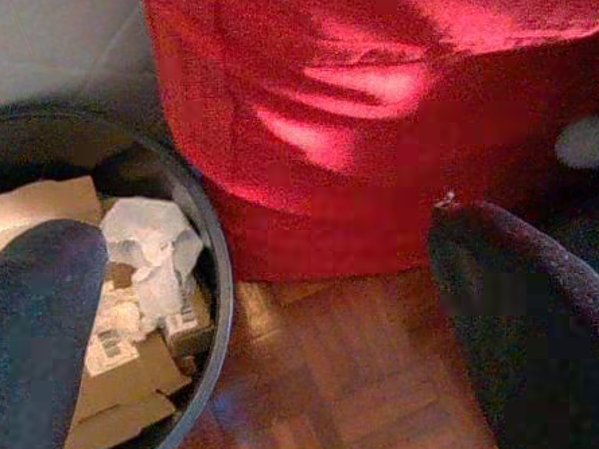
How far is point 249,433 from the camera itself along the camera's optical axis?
2.082 feet

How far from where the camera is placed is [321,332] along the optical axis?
66.2 cm

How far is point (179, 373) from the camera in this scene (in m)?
0.474

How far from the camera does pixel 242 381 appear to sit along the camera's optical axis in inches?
25.42

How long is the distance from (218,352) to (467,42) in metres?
0.259

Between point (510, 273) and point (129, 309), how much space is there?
0.474m

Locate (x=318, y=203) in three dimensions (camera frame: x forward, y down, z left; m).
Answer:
(0.408, -0.016, -0.014)

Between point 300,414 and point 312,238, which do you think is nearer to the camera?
point 312,238

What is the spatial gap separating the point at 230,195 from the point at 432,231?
1.020ft

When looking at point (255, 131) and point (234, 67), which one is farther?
point (255, 131)

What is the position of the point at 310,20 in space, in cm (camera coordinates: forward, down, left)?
(21.4, -8.1, -0.4)

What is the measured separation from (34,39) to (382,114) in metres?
0.249

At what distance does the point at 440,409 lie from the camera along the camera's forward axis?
656 mm

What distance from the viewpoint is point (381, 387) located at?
657 millimetres

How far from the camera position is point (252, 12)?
0.216 m

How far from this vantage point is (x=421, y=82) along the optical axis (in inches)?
11.26

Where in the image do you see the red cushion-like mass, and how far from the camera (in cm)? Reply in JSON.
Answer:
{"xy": [376, 59], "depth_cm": 24.6}
